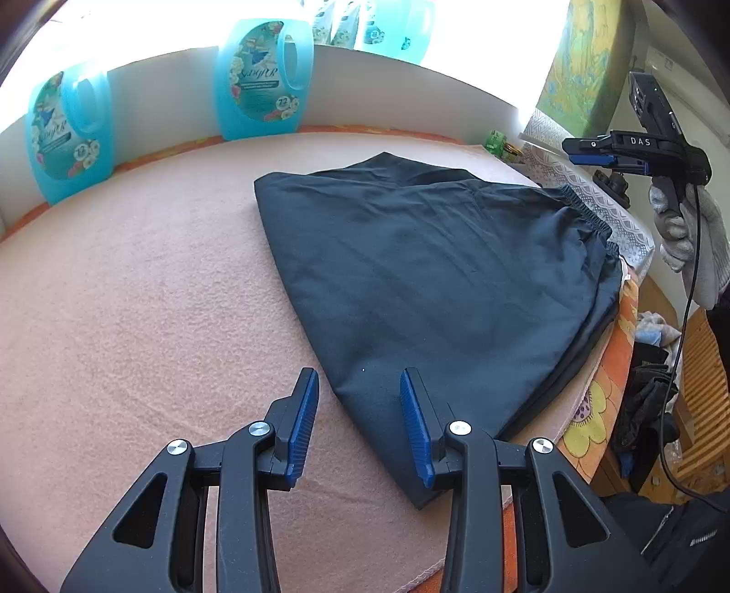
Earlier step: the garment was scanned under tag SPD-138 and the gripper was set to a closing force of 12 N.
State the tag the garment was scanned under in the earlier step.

The garment was scanned under tag SPD-138.

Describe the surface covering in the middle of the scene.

It is a soft, pale pink cloth cover with an orange floral fabric showing around its edge.

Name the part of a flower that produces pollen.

The anther, part of the stamen

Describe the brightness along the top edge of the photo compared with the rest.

The top edge is overexposed and washed out, while the rest is lit well enough to see clearly.

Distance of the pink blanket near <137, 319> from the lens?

135 mm

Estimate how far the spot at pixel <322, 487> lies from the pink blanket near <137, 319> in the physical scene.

145 mm

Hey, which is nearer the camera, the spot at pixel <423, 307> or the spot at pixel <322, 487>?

The spot at pixel <322, 487>

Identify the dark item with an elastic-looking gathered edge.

It is a dark blue-grey piece of clothing, apparently a folded pair of shorts or pants.

